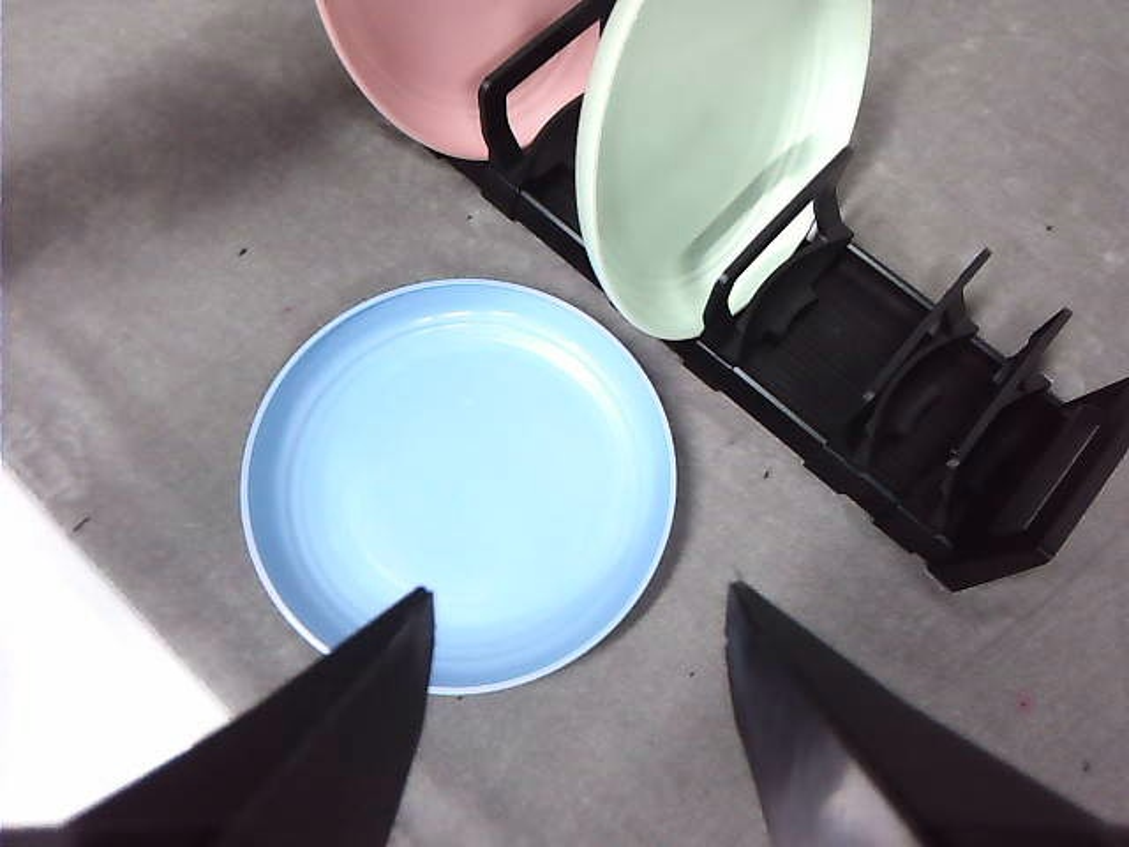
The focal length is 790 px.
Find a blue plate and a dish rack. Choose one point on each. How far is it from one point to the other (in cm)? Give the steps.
Blue plate: pixel (464, 442), depth ~ 39.8 cm
Dish rack: pixel (946, 433), depth ~ 41.0 cm
Gap in the image plane ~ 24.6 cm
Depth gap = 41.0 - 39.8 = 1.2 cm
Distance = sqrt(gap in the image plane**2 + depth gap**2) = sqrt(24.6**2 + 1.2**2) = 24.6 cm
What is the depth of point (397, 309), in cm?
40.2
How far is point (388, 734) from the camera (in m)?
0.10
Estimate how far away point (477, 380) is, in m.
0.41
